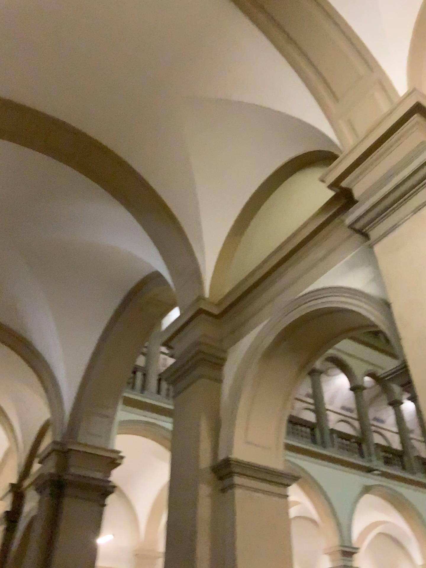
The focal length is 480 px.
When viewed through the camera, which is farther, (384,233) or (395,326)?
(384,233)

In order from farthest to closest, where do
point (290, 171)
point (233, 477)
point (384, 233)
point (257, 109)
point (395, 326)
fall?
point (290, 171)
point (257, 109)
point (233, 477)
point (384, 233)
point (395, 326)

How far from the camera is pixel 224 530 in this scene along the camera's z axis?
3615mm

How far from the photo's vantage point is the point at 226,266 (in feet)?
16.1

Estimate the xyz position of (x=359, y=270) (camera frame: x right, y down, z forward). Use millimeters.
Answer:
(1043, -85, 3414)

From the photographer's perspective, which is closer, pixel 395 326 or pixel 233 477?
pixel 395 326

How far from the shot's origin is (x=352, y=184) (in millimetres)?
3465

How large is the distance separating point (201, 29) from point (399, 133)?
2.36 meters

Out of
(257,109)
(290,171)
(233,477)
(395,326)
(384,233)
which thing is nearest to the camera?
(395,326)

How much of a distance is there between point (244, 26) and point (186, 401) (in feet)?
11.3

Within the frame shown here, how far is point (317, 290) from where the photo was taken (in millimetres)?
3709

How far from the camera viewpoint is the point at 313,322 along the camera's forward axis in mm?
3926

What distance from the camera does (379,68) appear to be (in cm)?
362

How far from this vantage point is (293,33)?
4094mm

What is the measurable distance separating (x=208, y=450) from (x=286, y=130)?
2908mm

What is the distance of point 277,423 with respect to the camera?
13.7 ft

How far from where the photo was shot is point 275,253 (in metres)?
4.20

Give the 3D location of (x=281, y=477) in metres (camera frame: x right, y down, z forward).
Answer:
(0.56, 1.61, 3.94)

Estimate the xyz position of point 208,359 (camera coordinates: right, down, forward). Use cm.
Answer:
(-5, 74, 457)

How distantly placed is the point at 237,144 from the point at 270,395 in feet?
8.42

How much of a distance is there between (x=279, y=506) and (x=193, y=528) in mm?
721

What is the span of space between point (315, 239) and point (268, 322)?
2.63 ft
